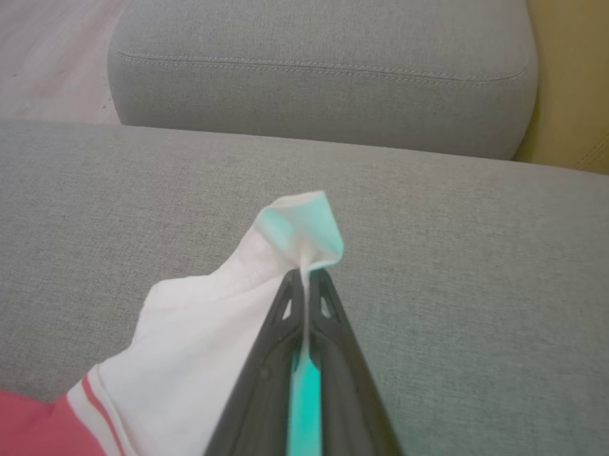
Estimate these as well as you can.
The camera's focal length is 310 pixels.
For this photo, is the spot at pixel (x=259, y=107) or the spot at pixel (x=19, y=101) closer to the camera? The spot at pixel (x=259, y=107).
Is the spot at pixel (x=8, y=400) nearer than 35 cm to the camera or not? Yes.
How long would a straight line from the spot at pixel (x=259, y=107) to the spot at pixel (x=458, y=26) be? 24.2 cm.
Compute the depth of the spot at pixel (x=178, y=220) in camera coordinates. 20.9 cm.
